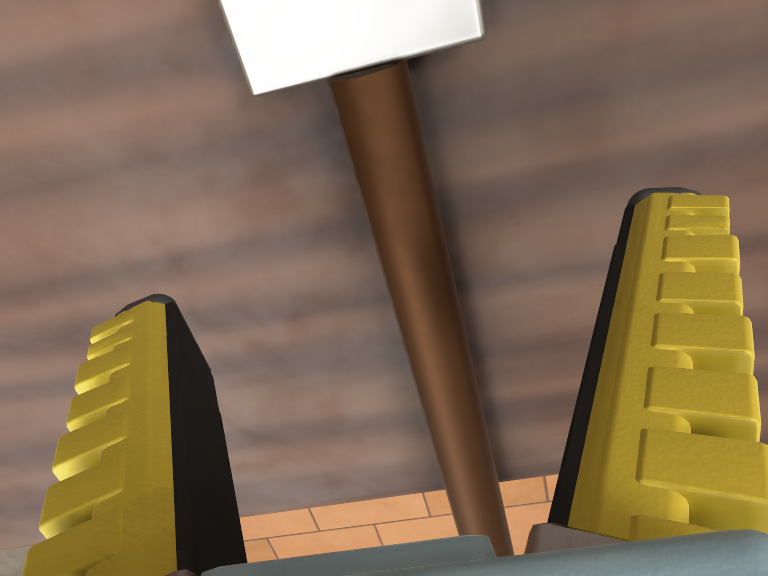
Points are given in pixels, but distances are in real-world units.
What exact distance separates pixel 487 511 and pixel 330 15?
0.662 feet

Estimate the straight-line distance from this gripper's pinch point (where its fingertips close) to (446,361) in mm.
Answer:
70

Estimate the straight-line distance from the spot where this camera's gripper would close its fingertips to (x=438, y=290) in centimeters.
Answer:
5.1

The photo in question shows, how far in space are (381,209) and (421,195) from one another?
0.013 meters

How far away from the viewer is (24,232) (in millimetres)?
208

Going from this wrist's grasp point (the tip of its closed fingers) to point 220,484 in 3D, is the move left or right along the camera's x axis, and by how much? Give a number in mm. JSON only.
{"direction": "left", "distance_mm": 33}

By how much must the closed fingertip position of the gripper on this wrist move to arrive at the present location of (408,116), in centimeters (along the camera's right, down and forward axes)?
(0.4, -5.1, 2.3)

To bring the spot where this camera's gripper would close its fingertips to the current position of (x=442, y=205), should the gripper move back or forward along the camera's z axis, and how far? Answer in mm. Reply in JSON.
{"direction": "forward", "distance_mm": 56}

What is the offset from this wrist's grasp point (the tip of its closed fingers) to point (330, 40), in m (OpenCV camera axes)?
(-0.018, -0.070, 0.016)

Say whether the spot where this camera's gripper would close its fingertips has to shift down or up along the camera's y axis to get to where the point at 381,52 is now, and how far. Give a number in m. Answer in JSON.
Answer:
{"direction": "up", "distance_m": 0.067}

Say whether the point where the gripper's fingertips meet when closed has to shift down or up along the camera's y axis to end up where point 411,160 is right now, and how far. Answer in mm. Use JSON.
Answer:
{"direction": "up", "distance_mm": 39}

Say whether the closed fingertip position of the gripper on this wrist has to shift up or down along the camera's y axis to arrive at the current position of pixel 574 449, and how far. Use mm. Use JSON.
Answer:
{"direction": "down", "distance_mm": 19}

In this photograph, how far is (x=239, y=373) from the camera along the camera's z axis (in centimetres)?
23.8

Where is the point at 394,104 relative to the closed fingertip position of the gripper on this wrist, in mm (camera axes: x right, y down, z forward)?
(0, -53, 18)

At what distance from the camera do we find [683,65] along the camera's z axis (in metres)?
0.170

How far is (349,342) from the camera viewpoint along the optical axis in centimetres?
22.8

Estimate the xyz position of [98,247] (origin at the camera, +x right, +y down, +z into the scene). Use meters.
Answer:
(-0.106, -0.015, 0.210)

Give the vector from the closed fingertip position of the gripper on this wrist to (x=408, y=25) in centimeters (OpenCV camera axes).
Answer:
(0.3, -7.2, 1.2)

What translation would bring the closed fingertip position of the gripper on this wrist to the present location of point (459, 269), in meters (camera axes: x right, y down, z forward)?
(0.024, -0.008, 0.069)
